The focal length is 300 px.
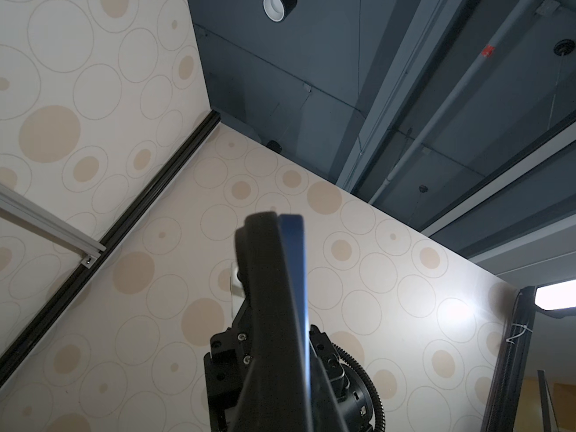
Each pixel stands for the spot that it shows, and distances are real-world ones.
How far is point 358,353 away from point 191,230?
20.88 inches

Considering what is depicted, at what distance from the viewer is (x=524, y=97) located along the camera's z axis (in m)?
2.23

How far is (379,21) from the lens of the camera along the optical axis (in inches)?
93.02

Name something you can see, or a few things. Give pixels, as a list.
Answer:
- thick black phone case (262, 288)

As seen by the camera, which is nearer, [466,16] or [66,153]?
[66,153]

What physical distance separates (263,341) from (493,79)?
9.401 feet

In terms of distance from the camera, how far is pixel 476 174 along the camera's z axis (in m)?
2.98

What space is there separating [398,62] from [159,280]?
231.2 centimetres

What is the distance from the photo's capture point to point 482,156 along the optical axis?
9.194ft

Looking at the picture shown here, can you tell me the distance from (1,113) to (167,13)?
1.190ft

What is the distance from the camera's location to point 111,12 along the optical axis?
0.51 m

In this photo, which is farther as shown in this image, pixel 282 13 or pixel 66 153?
pixel 282 13

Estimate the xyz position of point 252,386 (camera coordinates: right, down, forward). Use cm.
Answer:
(-0.8, 3.5, 6.7)

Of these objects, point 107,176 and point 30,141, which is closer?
point 30,141

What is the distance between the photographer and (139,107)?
673 mm

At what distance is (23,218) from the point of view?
0.52 meters

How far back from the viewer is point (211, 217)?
0.84m

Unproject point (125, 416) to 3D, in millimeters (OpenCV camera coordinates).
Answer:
(-360, 415, 663)
